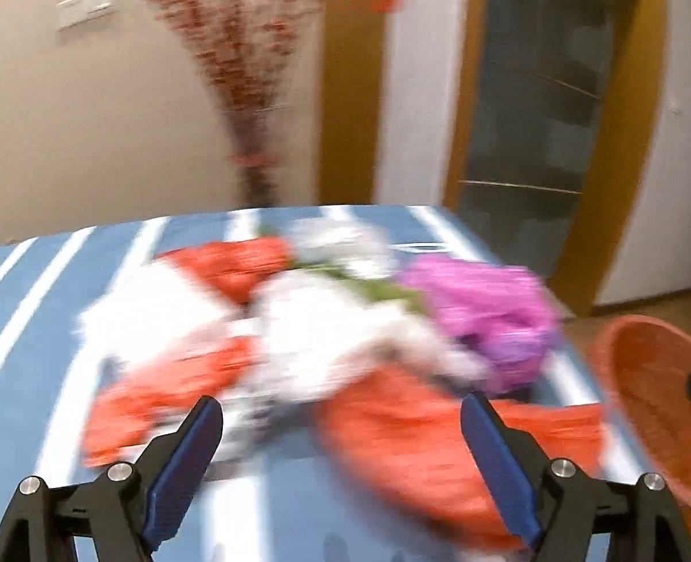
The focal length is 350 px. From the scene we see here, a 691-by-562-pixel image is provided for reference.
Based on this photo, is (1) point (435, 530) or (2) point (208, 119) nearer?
(1) point (435, 530)

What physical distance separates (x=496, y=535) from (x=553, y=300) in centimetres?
184.1

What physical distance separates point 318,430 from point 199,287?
5.38 inches

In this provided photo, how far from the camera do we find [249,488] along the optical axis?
171 millimetres

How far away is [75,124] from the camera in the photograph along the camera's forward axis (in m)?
0.653

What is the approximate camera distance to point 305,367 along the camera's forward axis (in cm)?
19.2

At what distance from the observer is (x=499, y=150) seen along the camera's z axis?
1.282 meters

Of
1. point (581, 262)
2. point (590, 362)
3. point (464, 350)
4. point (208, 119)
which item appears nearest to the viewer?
point (464, 350)

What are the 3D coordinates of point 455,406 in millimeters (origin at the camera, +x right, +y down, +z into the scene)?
(65, 73, 190)

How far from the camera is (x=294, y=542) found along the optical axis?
14.7 centimetres

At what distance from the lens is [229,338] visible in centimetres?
22.7

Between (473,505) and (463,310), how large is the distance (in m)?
0.157

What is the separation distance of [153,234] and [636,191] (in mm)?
1707

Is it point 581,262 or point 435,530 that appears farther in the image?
point 581,262

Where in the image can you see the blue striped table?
[1, 332]

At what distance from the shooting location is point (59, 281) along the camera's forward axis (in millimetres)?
325

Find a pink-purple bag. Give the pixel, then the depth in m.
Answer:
(488, 304), 0.253 m

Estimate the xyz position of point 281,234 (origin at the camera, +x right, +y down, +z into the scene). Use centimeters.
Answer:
(-7.9, -5.8, 43.1)

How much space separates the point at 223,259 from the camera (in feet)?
0.951
